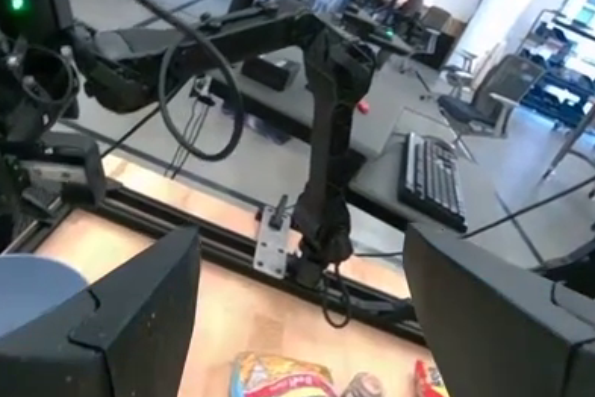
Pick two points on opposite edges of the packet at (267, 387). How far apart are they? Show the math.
Real size ~ 11.4 cm
Edge pixels: (232, 387), (332, 387)
Apparent size = 332 - 232 = 100 px
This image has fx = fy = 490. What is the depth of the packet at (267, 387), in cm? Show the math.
Distance = focal length * real size / apparent size = 490 * 11.4 / 100 = 55.9 cm
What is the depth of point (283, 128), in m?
1.061
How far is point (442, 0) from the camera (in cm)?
509.4
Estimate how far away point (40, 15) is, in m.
0.355
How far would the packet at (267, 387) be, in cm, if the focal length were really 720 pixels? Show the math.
Distance = focal length * real size / apparent size = 720 * 11.4 / 100 = 82.1 cm
